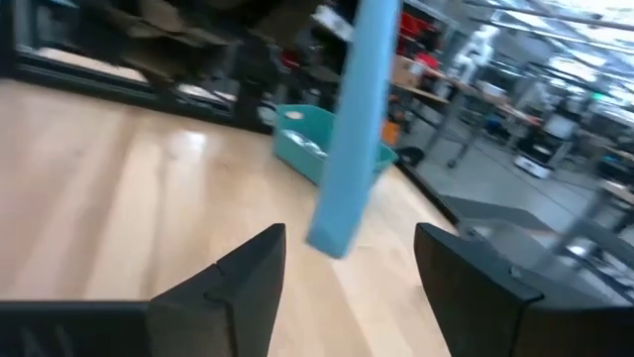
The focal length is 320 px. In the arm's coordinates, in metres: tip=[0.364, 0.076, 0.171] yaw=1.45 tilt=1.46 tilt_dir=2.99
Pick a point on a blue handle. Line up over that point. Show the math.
Blue handle: pixel (358, 118)
Where the gripper would land: (350, 234)
Offset right in the image ≈ -0.010 m, after correcting for the viewing angle (in raw pixels, the point is right of the landing spot)
Offset up in the image ≈ 0.007 m
Image right, in the arm's axes = (cos(yaw), sin(yaw)) = (cos(1.45), sin(1.45)) = (0.121, 0.993)
Image up, in the arm's axes = (-sin(yaw), cos(yaw)) = (-0.993, 0.121)
Move = offset right × image right + offset up × image up = -0.010 × (0.121, 0.993) + 0.007 × (-0.993, 0.121) = (-0.008, -0.009) m
New position = tip + move = (0.364, 0.076) + (-0.008, -0.009) = (0.356, 0.067) m
Distance to move = √((-0.008)² + (-0.009)²) = 0.012 m
Lined up before moving (within 0.02 m)? 0.012 < 0.02, so yes
